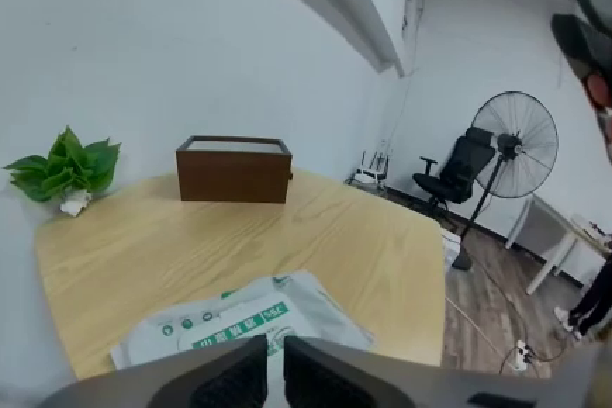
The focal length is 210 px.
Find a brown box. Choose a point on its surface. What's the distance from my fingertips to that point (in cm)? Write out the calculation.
Where the fingertips would meet: pixel (291, 329), depth ≈ 11.0 cm
Brown box: pixel (217, 168), depth ≈ 36.2 cm
Ahead = object depth − fingertip depth = 36.2 − 11.0 = 25.2 cm
Right of the fingertips ≈ -11.5 cm
Down from the fingertips ≈ -16.8 cm
Total distance = √(ahead² + right² + down²) = √(25.2² + (-11.5)² + (-16.8)²) = 32.4 cm
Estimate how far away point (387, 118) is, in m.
2.26
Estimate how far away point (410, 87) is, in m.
2.01
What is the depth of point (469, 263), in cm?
150.0
